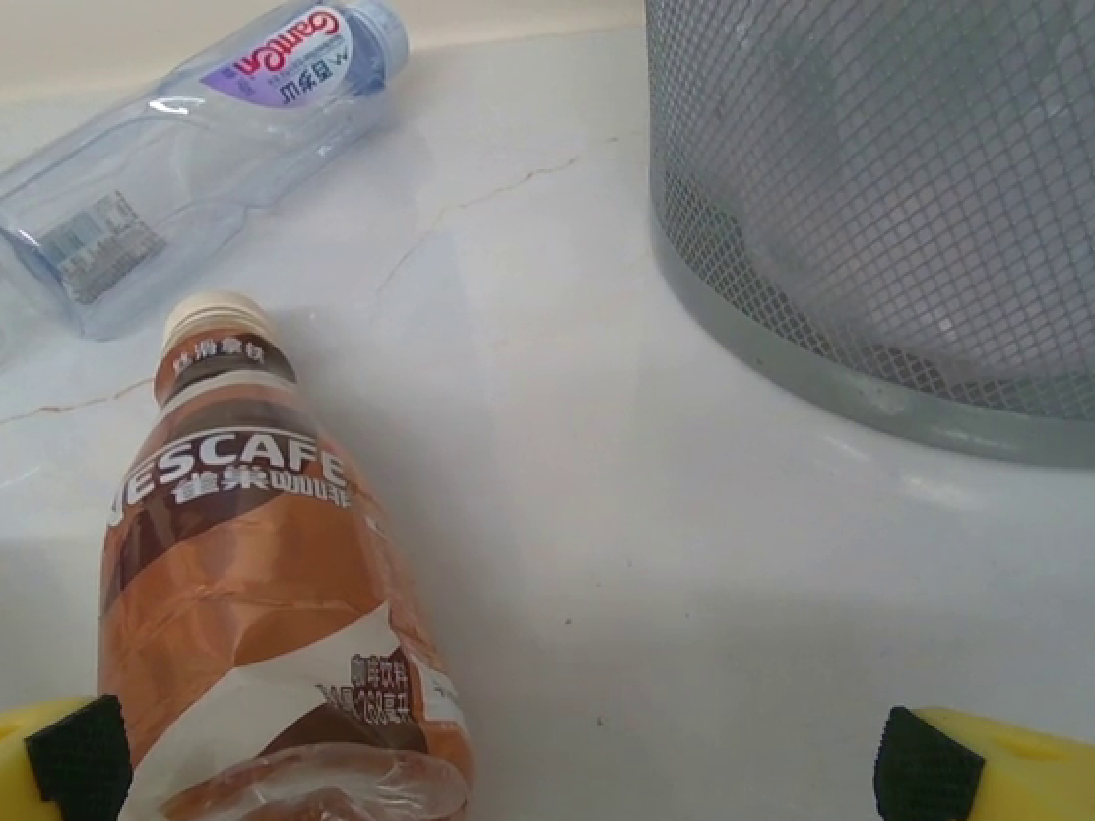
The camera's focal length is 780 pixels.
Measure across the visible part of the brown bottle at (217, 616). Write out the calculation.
Actual size ≈ 5.5 cm
Endpoints: (99, 619), (420, 612)
Size in pixels = √((420 − 99)² + (619 − 612)²) = 321 px
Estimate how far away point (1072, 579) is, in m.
0.17
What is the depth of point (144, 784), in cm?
10.3
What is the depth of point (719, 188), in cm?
19.5
